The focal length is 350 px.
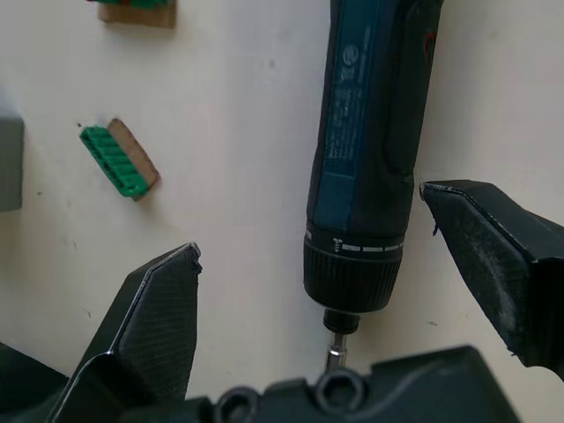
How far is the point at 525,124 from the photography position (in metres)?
0.120

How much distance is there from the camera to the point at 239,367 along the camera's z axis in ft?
0.593

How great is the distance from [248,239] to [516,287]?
12.0 centimetres

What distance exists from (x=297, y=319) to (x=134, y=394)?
0.107 meters

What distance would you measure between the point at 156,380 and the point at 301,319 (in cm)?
10.3

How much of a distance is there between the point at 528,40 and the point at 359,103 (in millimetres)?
62

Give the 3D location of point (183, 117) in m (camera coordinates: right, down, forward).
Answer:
(-0.049, -0.045, 0.170)

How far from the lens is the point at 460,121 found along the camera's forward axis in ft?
0.418

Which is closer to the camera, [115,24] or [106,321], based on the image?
[106,321]

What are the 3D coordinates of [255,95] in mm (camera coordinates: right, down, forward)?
(-12, -51, 155)

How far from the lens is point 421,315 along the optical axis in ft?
0.470

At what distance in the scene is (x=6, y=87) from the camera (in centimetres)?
21.2

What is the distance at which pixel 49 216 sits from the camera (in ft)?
0.709

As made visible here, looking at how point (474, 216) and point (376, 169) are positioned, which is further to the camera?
point (376, 169)

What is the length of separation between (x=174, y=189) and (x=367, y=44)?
0.116 m

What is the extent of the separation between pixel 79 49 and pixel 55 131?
5.0cm

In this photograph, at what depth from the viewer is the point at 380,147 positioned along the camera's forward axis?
115 mm

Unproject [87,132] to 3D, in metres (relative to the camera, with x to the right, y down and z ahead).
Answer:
(-0.100, -0.039, 0.175)

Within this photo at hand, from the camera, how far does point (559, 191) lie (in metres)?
0.120

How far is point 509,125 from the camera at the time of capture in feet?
0.400

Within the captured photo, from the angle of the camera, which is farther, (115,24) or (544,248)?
(115,24)

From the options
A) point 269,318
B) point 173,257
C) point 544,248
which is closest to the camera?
point 544,248

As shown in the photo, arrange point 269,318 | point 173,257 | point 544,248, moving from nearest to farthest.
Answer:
1. point 544,248
2. point 173,257
3. point 269,318
